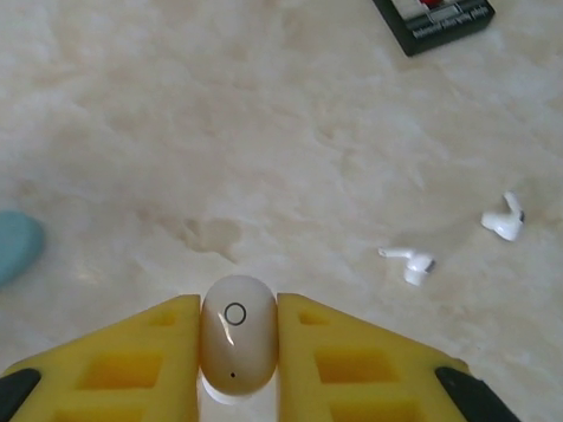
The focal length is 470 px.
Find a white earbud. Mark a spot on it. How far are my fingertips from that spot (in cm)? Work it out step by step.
Where the fingertips would meet: pixel (236, 320), depth ≈ 9.3 cm
White earbud: pixel (508, 225), depth ≈ 28.8 cm
Forward = object depth − fingertip depth = 28.8 − 9.3 = 19.5 cm
Right of the fingertips ≈ 17.1 cm
Down from the fingertips ≈ 1.5 cm
Total distance = √(forward² + right² + down²) = √(19.5² + 17.1² + 1.5²) = 26.0 cm
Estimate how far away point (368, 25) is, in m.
0.368
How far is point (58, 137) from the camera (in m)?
0.364
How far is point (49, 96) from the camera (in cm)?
38.0
